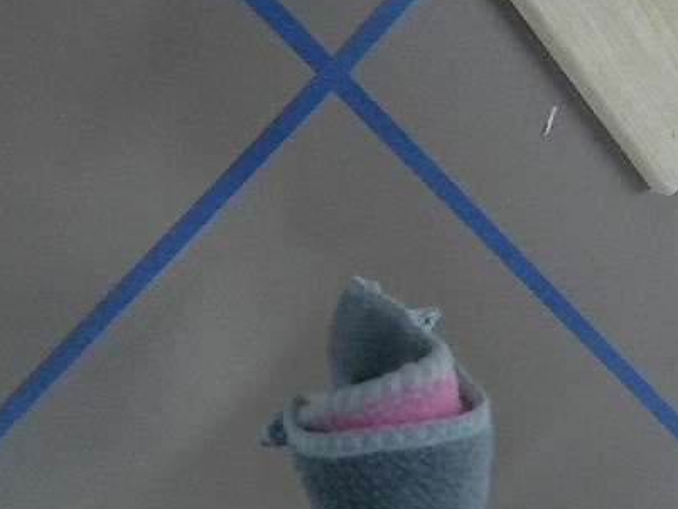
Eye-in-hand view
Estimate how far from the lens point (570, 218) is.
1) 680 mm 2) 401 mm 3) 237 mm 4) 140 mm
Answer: 2)
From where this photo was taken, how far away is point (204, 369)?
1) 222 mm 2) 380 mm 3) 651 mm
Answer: 2)
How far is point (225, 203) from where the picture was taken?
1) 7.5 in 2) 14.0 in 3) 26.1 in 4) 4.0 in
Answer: 2)
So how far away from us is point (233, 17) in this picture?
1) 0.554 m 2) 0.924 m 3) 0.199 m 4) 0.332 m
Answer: 4)
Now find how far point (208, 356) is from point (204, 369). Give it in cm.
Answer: 0.7 cm
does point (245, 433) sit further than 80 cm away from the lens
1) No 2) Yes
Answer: 1)
